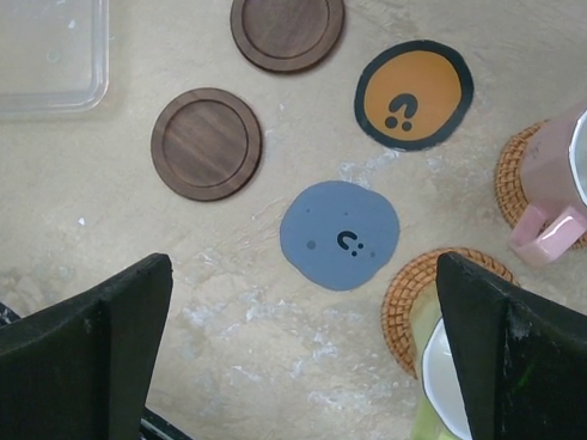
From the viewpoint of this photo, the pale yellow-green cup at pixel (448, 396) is 24.0cm away.
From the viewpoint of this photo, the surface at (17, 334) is 8.6cm away.
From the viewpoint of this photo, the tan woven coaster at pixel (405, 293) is 35.4cm away.
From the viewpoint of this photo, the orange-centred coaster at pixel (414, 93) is 35.6cm away.
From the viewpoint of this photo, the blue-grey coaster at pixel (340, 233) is 36.2cm away.
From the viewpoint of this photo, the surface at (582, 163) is 32.5cm away.
